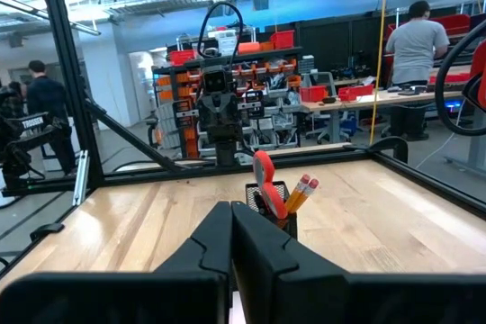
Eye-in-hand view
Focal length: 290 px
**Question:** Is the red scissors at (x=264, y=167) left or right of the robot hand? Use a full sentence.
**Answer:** To grasp the red scissors at (x=264, y=167), the jaws have to slide right.

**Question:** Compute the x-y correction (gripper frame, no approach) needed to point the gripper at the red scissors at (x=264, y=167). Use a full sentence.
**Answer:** The sideways and vertical offset from the gripper's axis to the red scissors at (x=264, y=167) is 5.2 centimetres right and 5.1 centimetres down.

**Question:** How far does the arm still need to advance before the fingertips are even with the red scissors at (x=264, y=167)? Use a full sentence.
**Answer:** The remaining forward travel before the fingers are even with the red scissors at (x=264, y=167) is 17.3 centimetres.

